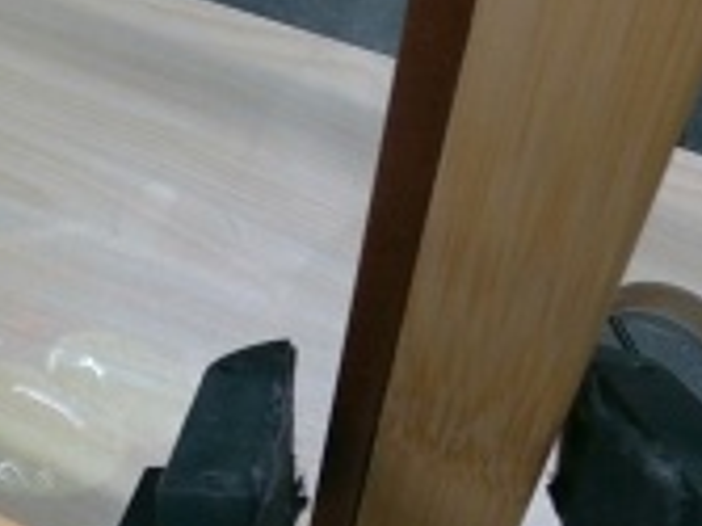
Q1. Given point (2, 187) and point (405, 254), return the one closer to the camera.
A1. point (405, 254)

Q2. Given point (296, 246) and point (506, 204), return the one closer to the camera.
A2. point (506, 204)

Q3. Tell me how far into the scene point (199, 321) sits, measured from the camera. Measure in millimetres.
A3. 290

Q4. For this image, determine the depth of point (161, 305). Measure in millimetres.
A4. 293

Q5. In this picture, how far from the camera is point (107, 309)? Measure in millimetres.
A5. 293

